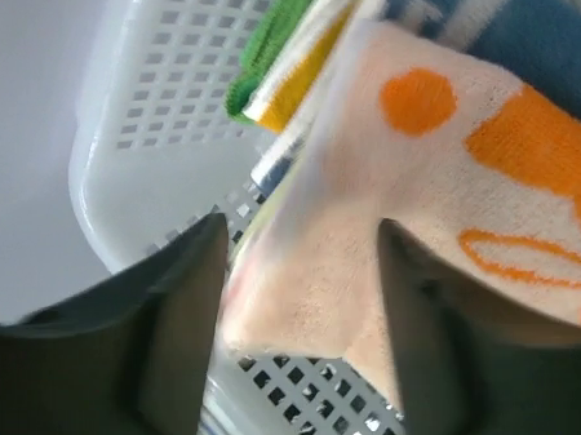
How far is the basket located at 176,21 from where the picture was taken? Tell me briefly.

It's roughly 8.0in from the lens.

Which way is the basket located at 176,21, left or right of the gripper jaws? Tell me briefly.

Left, I think.

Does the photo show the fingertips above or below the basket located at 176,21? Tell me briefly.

The fingertips appear below the basket located at 176,21 in the photo.

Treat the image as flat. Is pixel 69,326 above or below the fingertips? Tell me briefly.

In the image, pixel 69,326 is below the fingertips.

